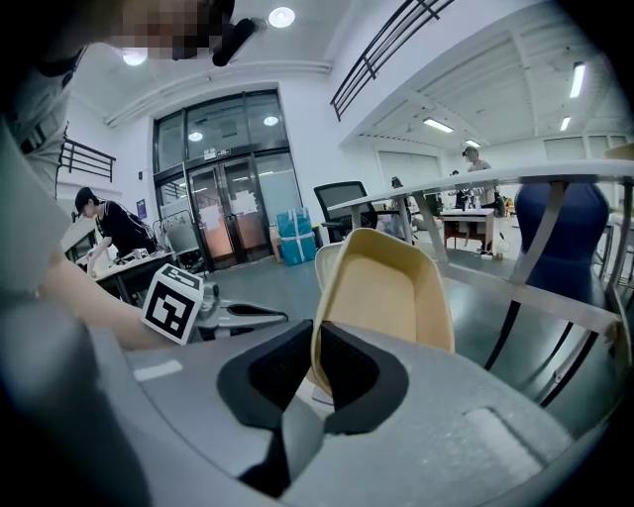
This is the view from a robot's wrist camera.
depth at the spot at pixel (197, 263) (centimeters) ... 301
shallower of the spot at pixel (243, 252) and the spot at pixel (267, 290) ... spot at pixel (267, 290)
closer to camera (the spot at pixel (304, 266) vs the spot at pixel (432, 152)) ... spot at pixel (304, 266)
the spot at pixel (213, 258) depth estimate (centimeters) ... 319
